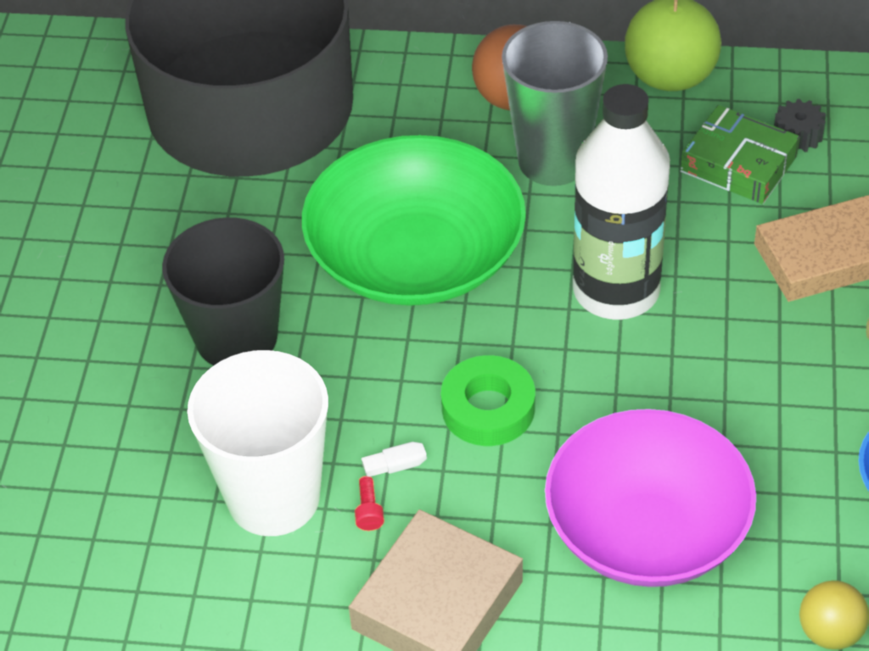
Input: How far does the camera sit from the cup located at [552, 113]? I need it in centimeters. Number only.
Output: 145
Input: What is the distance between the cup located at [552, 113] and the bolt located at [367, 507], measured point to point? I need it in centimeters. Number only.
Output: 33
Input: Would the bolt located at [367, 507] be more than 66 centimetres from the camera in this shot? Yes or no?
Output: yes
Input: Could you check which is nearer to the camera, the surface at [541, 475] or the surface at [765, 42]?
Output: surface at [541, 475]
